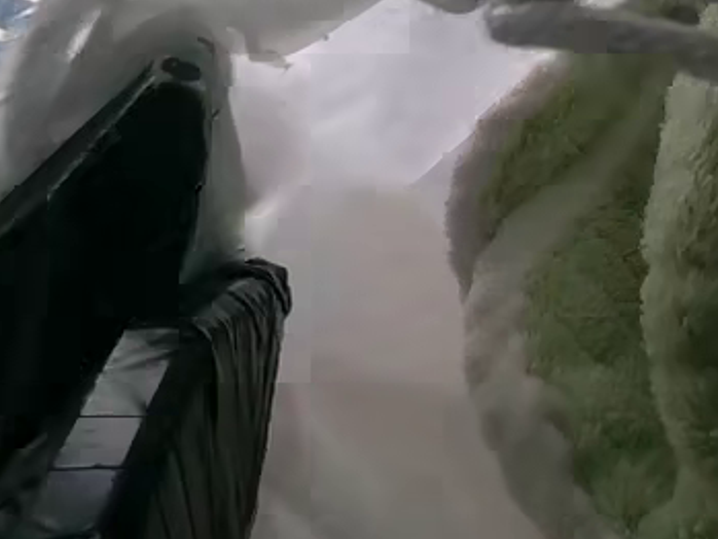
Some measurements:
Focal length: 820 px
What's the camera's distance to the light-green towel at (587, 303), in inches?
4.1
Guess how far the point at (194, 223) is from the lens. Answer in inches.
4.2
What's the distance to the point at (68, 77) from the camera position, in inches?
4.0
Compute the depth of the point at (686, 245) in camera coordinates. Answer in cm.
8.3
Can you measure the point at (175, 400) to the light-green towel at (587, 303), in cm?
5.7
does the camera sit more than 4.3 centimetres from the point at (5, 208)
yes
